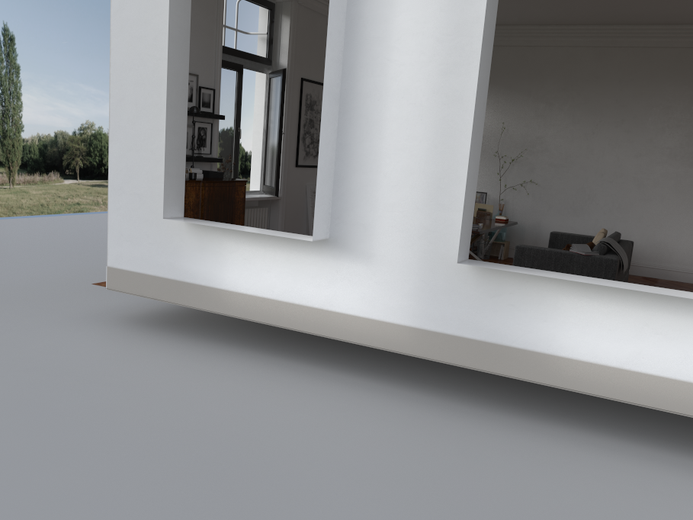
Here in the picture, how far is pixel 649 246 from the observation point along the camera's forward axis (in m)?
11.1

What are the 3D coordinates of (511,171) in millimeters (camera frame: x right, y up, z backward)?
(2936, 1560, -12026)

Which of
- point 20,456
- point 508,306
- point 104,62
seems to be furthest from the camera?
point 104,62

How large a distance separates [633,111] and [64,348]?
9277 millimetres

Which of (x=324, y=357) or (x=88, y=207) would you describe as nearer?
(x=324, y=357)

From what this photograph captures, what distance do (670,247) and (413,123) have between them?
7.29 m

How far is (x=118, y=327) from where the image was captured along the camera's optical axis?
724 cm

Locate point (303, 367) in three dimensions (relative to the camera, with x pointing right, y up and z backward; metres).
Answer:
(-0.41, -1.02, -6.42)

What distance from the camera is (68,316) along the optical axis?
7499 millimetres

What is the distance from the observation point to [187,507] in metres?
3.81

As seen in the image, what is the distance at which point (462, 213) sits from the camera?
17.8 feet

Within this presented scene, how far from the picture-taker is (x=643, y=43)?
10852 millimetres

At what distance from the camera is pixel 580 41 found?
11271 millimetres

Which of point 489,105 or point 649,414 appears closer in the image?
point 649,414

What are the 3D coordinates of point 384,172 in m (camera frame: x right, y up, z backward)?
(0.32, 0.73, -5.69)

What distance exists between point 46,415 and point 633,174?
9.64m

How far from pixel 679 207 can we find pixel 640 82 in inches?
82.7

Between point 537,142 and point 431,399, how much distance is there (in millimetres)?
7252

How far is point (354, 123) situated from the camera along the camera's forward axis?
577 centimetres

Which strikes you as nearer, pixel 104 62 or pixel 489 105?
pixel 104 62

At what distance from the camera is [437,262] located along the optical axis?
18.3ft

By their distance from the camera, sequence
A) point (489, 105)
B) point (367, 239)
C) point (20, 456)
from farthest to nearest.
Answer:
1. point (489, 105)
2. point (367, 239)
3. point (20, 456)

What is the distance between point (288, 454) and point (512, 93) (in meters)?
9.06
